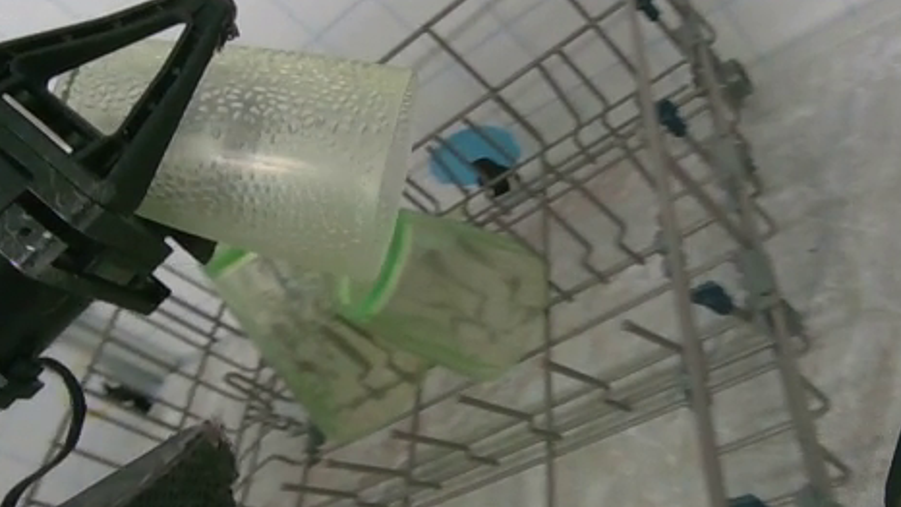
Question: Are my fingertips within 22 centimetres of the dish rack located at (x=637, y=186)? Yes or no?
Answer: no

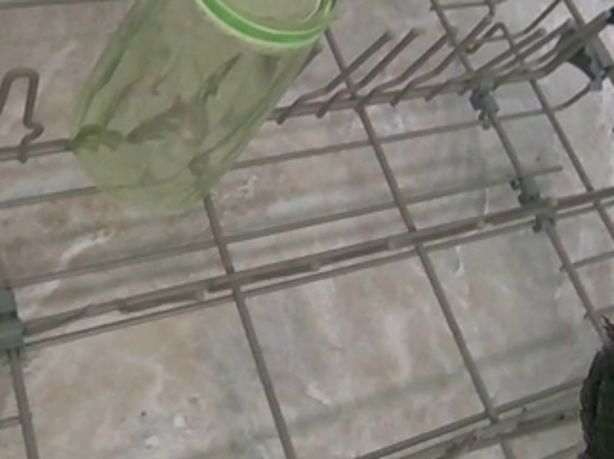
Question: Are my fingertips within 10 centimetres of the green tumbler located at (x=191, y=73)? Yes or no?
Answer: no

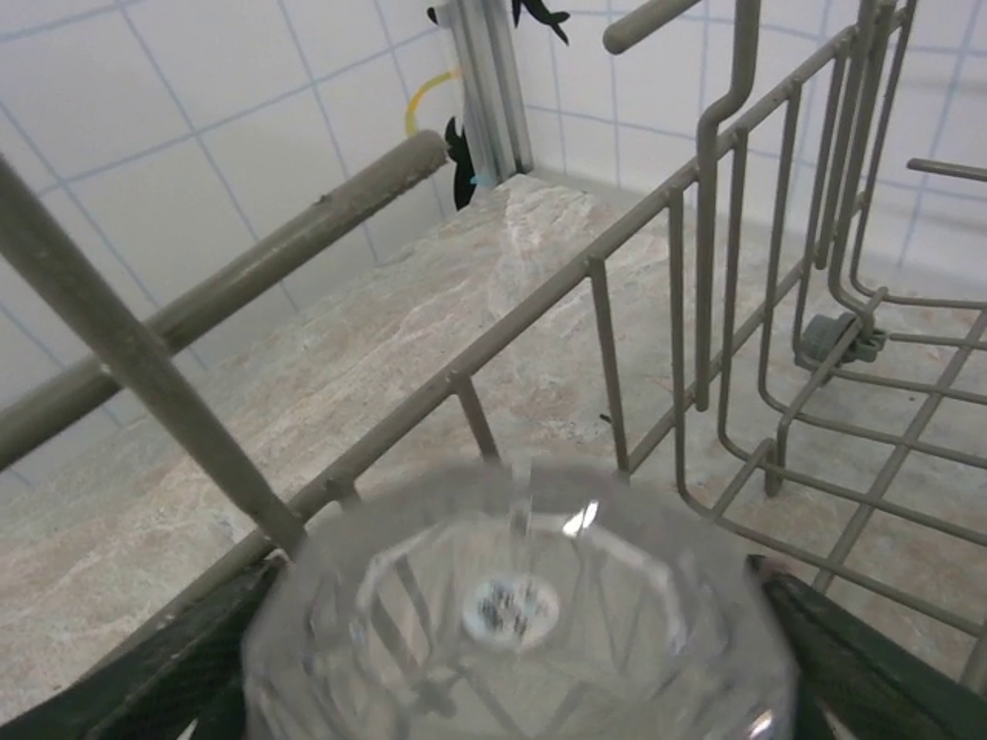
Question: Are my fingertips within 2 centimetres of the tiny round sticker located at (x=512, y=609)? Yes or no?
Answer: yes

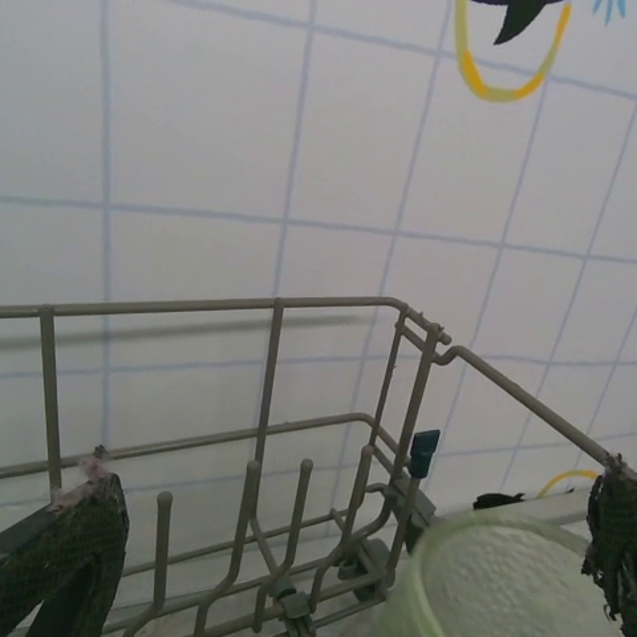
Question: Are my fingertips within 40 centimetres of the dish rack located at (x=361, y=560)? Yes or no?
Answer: yes

